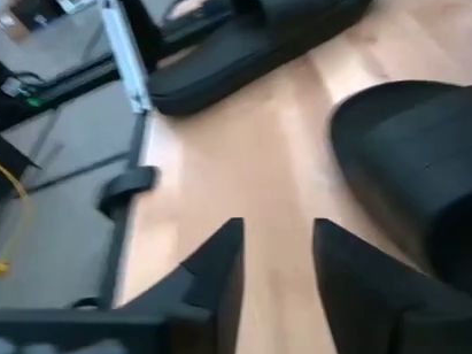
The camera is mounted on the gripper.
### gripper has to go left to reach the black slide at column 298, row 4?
no

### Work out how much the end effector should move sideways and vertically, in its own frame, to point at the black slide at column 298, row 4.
0.040 m to the right; 0.078 m up

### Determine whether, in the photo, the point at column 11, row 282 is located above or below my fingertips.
below

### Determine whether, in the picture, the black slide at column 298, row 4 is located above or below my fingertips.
above

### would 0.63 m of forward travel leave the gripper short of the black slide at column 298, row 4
no

